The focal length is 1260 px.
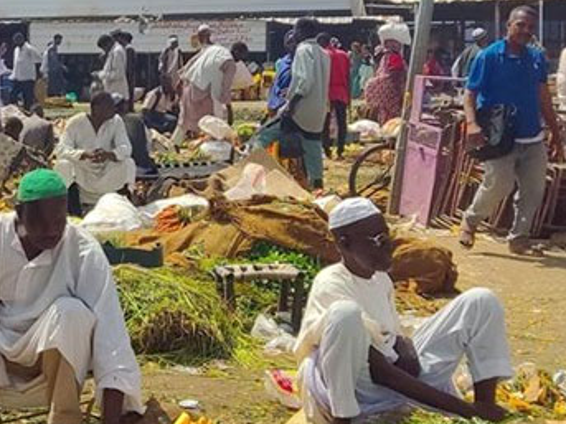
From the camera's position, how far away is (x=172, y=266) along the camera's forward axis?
768 centimetres

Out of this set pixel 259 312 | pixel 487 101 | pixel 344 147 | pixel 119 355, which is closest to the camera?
pixel 119 355

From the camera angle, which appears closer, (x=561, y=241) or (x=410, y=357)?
(x=410, y=357)

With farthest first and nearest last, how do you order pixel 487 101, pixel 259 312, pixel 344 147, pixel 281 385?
pixel 344 147, pixel 487 101, pixel 259 312, pixel 281 385

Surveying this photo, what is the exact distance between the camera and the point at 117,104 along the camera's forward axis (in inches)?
441

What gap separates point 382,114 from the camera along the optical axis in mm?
19017

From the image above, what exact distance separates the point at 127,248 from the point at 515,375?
2645 millimetres

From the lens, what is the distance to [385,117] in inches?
747

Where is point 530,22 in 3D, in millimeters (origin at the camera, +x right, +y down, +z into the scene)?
(1930, -1479, 9817)

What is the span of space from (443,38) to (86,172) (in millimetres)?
22858

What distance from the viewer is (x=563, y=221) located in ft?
35.1

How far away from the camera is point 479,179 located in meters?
11.0

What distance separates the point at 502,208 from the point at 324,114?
6.49ft

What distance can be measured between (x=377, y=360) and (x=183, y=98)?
36.8ft

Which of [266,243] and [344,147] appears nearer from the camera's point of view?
[266,243]

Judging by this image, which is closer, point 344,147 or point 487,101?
point 487,101

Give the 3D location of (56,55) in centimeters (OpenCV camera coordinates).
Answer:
(-510, -354, 2837)

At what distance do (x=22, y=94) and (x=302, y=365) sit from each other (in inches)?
742

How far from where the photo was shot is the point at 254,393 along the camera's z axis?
612 cm

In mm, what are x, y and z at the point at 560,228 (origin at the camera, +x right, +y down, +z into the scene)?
(2310, 137, 10561)

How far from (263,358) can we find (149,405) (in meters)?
1.79

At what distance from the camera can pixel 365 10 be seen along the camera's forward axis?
3608 cm

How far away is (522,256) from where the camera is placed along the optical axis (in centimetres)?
1014
